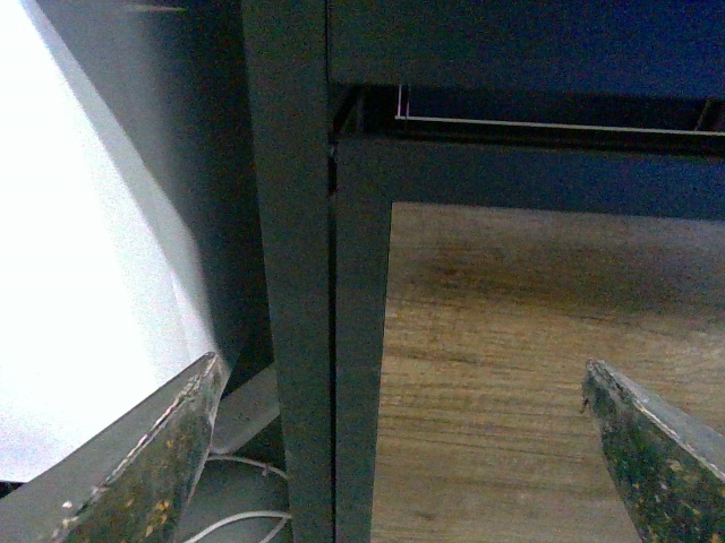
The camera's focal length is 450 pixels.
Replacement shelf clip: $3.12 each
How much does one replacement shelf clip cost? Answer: One replacement shelf clip costs $3.12.
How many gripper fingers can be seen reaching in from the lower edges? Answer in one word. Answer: Two
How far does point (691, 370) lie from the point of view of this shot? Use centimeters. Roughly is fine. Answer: 28 centimeters.
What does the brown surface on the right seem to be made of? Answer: It seems to be wood or a wood-look laminate.
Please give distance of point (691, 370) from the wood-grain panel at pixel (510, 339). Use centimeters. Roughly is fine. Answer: 12 centimeters.
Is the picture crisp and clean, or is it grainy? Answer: The picture looks grainy, with visible noise in the dark areas.
